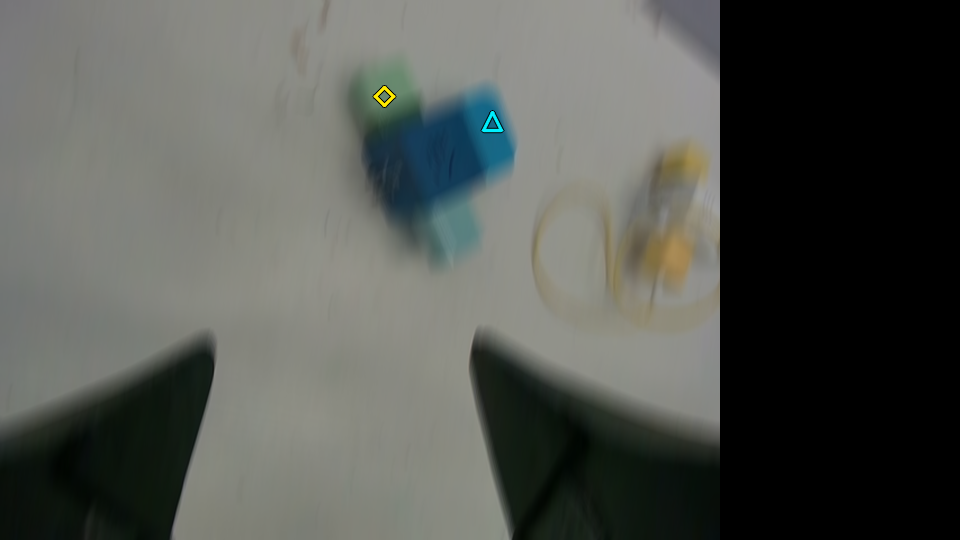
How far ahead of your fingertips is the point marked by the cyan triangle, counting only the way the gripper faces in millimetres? 240
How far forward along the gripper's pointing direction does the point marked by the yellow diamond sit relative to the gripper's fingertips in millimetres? 217
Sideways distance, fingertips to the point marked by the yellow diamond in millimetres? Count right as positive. 22
